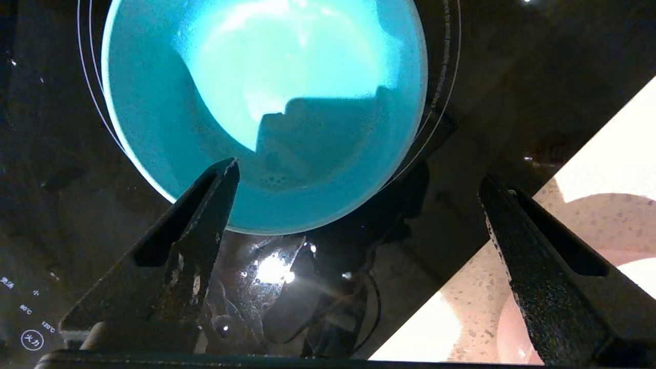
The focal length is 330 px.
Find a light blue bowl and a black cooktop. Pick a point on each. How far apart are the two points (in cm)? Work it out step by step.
Light blue bowl: at (277, 83), depth ~ 16.0 cm
Black cooktop: at (540, 63), depth ~ 17.1 cm
Gap in the image plane ~ 13.6 cm
Depth gap = 17.1 - 16.0 = 1.1 cm
Distance = sqrt(gap in the image plane**2 + depth gap**2) = sqrt(13.6**2 + 1.1**2) = 13.6 cm
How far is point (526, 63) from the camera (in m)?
0.171
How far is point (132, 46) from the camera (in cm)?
12.0
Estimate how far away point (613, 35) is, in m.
0.171
